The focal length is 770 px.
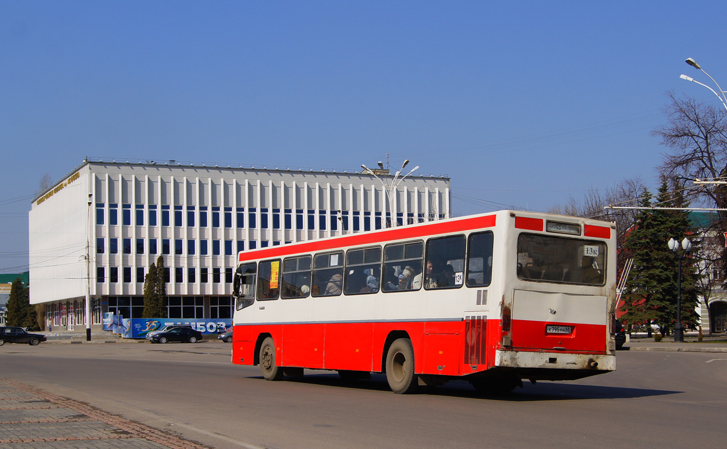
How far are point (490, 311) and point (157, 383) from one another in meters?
8.65

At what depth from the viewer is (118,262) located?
249 feet

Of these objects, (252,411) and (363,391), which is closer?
(252,411)

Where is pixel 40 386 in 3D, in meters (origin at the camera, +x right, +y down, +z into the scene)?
(-6.92, 3.48, 16.56)

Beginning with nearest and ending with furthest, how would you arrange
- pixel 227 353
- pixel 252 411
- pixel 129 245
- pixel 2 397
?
1. pixel 252 411
2. pixel 2 397
3. pixel 227 353
4. pixel 129 245

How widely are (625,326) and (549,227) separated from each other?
40157 millimetres

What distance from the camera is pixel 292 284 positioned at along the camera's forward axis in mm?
17969

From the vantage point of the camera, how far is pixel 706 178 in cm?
4503

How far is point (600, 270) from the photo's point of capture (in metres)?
13.4

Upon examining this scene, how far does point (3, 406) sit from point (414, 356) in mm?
6849

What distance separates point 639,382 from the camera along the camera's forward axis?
59.6 feet

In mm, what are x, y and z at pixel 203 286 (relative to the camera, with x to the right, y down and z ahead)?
(-16391, 6376, 79438)

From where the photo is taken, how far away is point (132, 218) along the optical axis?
76.6m

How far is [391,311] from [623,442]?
258 inches

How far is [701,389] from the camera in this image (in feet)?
53.9

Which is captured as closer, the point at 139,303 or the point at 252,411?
the point at 252,411

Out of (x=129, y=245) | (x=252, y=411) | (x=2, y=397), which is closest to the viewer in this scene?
(x=252, y=411)

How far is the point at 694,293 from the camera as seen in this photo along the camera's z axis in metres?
50.5

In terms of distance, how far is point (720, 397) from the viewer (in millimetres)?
14312

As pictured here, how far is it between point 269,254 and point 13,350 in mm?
31299

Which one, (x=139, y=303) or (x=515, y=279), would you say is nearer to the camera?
(x=515, y=279)

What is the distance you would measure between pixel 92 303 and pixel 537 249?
72719mm

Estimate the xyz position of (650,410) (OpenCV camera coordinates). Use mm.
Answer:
(4273, 2769, 11500)
